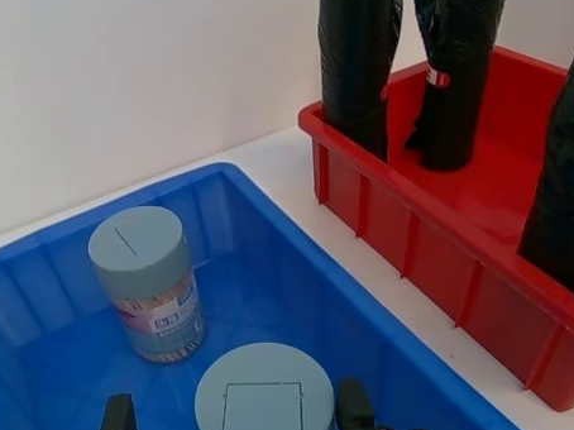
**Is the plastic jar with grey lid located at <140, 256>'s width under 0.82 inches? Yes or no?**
No.

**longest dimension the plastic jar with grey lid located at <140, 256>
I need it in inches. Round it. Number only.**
4

